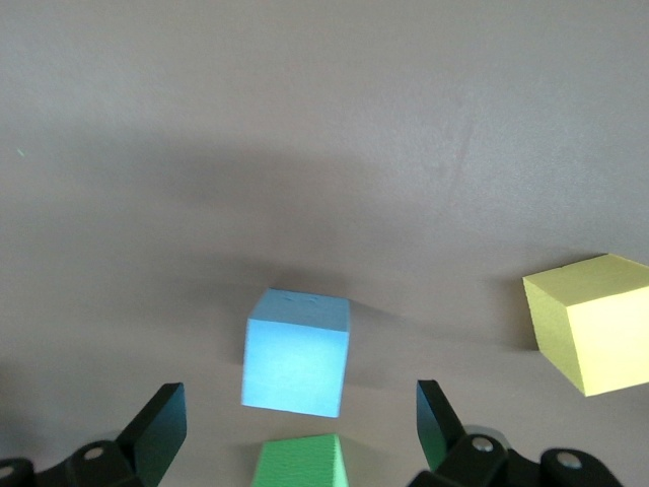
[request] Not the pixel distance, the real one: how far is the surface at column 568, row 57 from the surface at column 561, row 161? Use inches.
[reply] ~2.6 inches
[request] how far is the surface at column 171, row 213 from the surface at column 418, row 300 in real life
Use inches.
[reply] ~7.4 inches
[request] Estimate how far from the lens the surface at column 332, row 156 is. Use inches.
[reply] ~10.5 inches
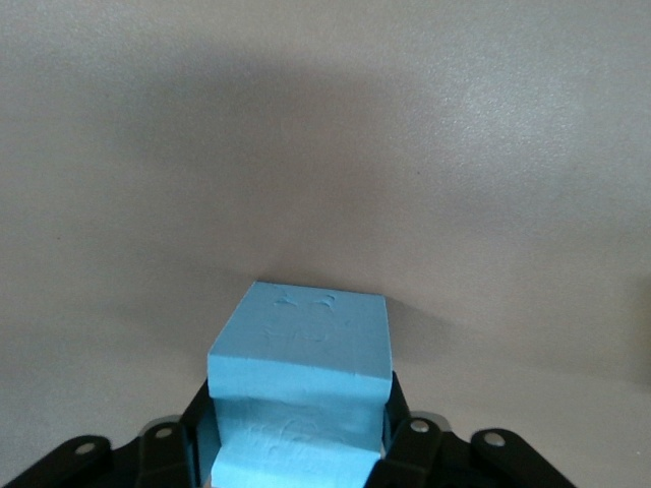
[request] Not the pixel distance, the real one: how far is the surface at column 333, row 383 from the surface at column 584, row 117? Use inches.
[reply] ~5.2 inches
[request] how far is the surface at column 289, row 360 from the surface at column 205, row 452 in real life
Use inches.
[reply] ~1.6 inches
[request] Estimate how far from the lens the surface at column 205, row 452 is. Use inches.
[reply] ~5.0 inches
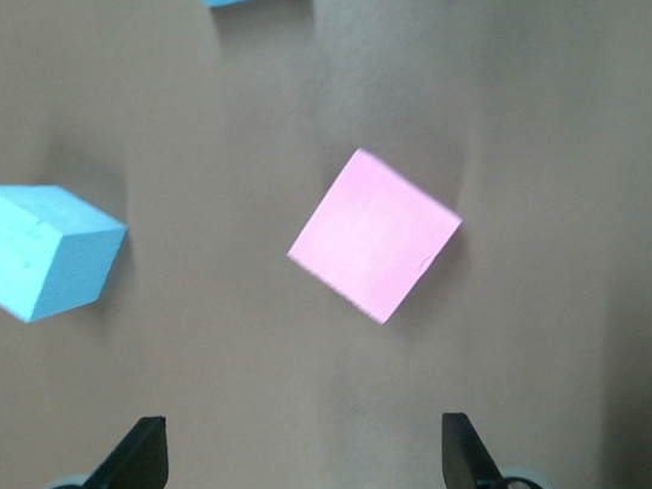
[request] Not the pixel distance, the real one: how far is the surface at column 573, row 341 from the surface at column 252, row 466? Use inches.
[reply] ~8.8 inches
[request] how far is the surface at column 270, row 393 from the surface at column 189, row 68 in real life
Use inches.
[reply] ~8.5 inches
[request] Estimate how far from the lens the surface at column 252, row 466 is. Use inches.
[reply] ~12.6 inches
